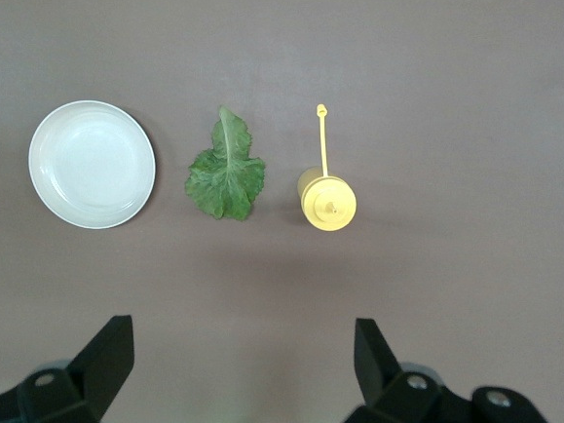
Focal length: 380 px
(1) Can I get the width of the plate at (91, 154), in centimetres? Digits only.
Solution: 19.6
